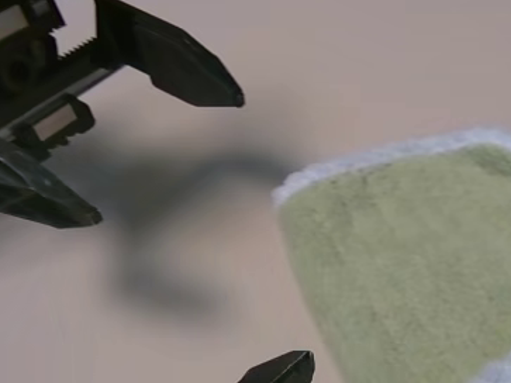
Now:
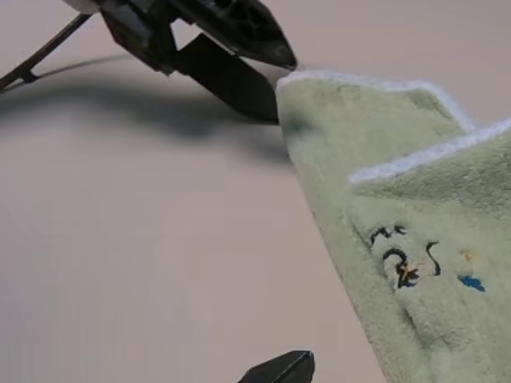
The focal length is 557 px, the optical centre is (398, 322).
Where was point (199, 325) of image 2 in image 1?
out of view
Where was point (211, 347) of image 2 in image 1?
out of view
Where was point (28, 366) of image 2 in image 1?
out of view
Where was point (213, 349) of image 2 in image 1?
out of view
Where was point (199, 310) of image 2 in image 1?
out of view
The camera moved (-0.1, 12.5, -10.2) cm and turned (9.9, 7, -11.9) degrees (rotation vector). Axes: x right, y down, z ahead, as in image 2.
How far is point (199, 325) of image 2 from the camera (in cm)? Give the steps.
Match in image 1: out of view, so can't triangulate
Depth ≈ 21.0 cm
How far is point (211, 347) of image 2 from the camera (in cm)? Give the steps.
Match in image 1: out of view, so can't triangulate
Depth ≈ 20.3 cm
